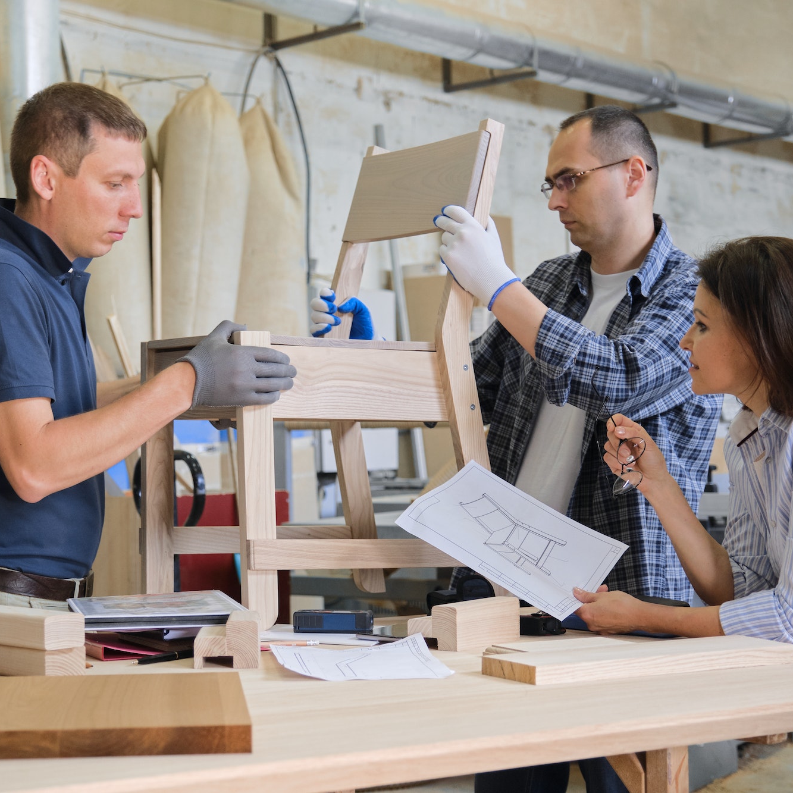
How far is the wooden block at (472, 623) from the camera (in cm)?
141.8
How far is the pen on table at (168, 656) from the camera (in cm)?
133.8
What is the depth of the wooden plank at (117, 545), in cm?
320.3
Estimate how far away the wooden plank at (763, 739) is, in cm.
117.0
